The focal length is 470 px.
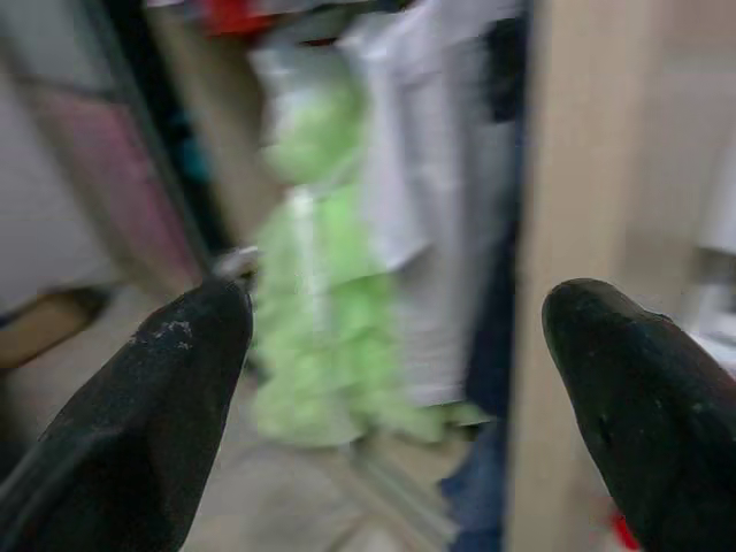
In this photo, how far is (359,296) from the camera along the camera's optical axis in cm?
68.7

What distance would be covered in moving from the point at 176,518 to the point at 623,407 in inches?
2.69

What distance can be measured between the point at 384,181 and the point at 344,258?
0.685ft

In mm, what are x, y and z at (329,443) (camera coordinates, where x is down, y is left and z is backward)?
(293, 74, -813)

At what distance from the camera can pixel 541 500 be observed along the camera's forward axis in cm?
40.4

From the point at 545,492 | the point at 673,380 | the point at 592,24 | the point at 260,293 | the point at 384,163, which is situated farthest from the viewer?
the point at 260,293

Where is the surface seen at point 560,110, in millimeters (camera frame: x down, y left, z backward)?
(-77, -89, -220)

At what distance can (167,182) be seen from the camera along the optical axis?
0.88m

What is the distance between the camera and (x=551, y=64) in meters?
0.21

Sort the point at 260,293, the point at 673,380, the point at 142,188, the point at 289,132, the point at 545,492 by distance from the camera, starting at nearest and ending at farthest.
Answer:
the point at 673,380 → the point at 545,492 → the point at 289,132 → the point at 260,293 → the point at 142,188

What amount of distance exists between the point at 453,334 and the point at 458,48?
31.8 centimetres

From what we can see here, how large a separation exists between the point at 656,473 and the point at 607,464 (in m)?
0.01

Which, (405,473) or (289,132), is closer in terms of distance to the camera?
(289,132)

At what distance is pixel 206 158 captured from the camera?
3.140ft

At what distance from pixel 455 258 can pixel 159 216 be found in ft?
2.35

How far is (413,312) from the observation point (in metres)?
0.58

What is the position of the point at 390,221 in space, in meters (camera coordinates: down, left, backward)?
(-0.054, -0.019, -0.479)

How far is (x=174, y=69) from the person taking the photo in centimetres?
85.4

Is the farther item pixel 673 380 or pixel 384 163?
pixel 384 163

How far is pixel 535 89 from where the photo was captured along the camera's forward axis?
22.3cm

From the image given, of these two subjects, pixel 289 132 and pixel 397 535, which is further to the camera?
pixel 397 535

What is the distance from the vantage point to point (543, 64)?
21.4cm

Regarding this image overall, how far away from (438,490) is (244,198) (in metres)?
0.66
